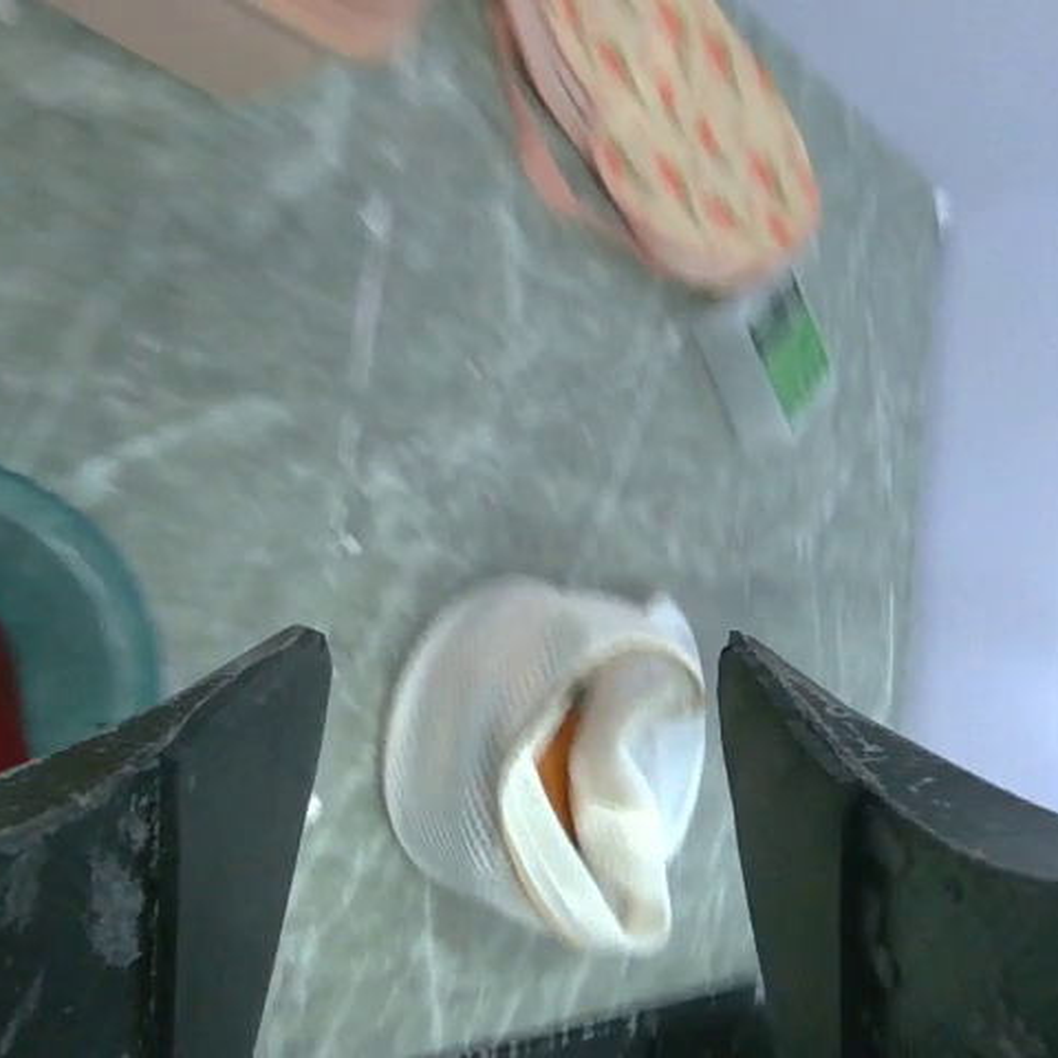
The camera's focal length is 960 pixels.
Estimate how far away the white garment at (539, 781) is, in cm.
42.1
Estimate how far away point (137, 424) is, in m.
0.39
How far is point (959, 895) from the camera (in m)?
0.06
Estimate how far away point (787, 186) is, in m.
0.66
